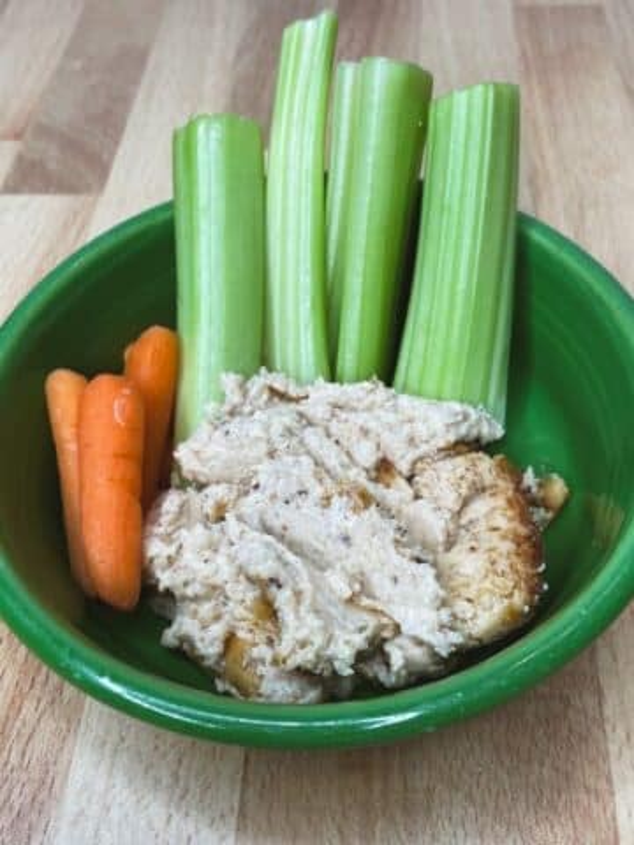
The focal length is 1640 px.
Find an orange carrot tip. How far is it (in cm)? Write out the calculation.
Position in the image: (69, 462)
Edges: (60, 370), (87, 594)
Size in pixels = √((87 - 60)² + (594 - 370)²) = 226 px
Actual size ≈ 5.3 cm
Depth = focal length × actual size / size in pixels = 1640 × 5.3 / 226 = 38.5 cm
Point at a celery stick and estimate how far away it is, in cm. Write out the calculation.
Position in the image: (298, 203)
Edges: (294, 375), (309, 20)
Size in pixels = √((309 - 294)² + (375 - 20)²) = 355 px
Actual size ≈ 9.0 cm
Depth = focal length × actual size / size in pixels = 1640 × 9.0 / 355 = 41.6 cm
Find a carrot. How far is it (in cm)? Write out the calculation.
Position in the image: (111, 486)
Edges: (110, 375), (115, 606)
Size in pixels = √((115 - 110)² + (606 - 375)²) = 231 px
Actual size ≈ 5.2 cm
Depth = focal length × actual size / size in pixels = 1640 × 5.2 / 231 = 36.9 cm
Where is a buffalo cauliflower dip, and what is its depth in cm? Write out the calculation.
Position in the image: (342, 539)
Edges: (145, 553), (550, 518)
Size in pixels = √((550 - 145)² + (553 - 518)²) = 407 px
Actual size ≈ 8.8 cm
Depth = focal length × actual size / size in pixels = 1640 × 8.8 / 407 = 35.5 cm
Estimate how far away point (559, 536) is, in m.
0.38
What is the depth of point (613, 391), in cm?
37.6
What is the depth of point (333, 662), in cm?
33.7
